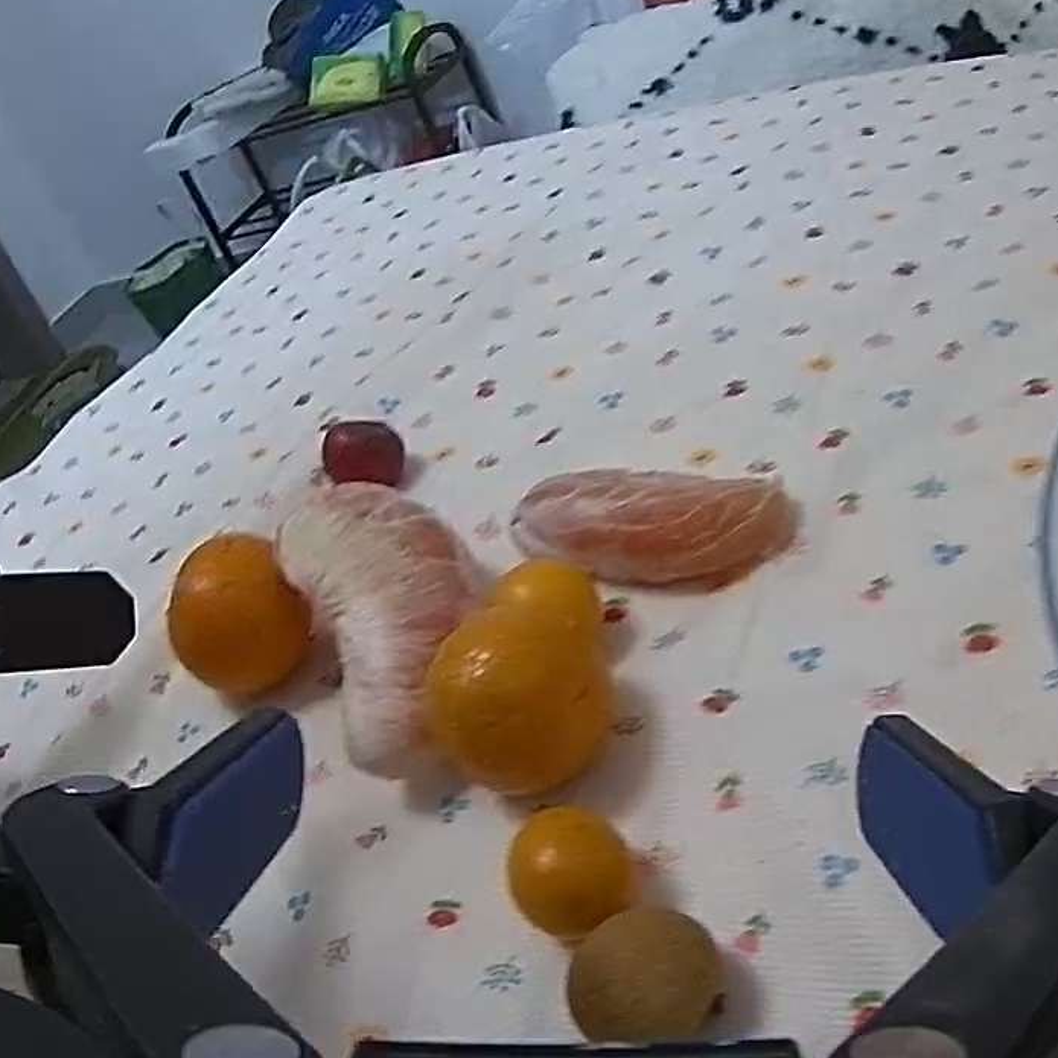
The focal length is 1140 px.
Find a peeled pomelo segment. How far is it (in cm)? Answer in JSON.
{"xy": [641, 527], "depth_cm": 26.8}
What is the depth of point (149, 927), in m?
0.07
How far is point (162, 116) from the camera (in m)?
2.42
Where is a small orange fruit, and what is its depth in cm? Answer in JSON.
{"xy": [236, 623], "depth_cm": 27.7}
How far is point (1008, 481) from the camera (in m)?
0.26
